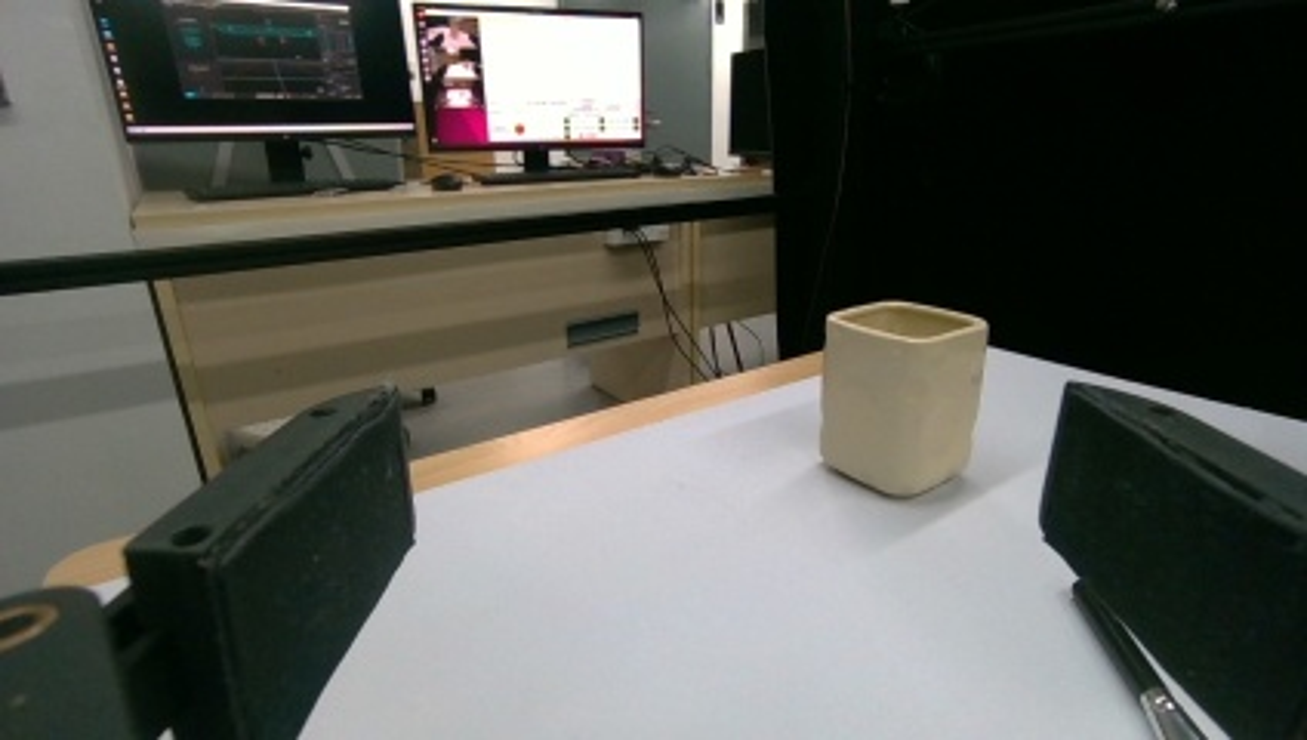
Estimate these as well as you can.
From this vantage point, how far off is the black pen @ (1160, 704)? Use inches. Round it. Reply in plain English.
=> The black pen @ (1160, 704) is at a depth of 10 inches.
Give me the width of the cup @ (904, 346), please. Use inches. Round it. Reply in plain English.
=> The width of the cup @ (904, 346) is 4 inches.
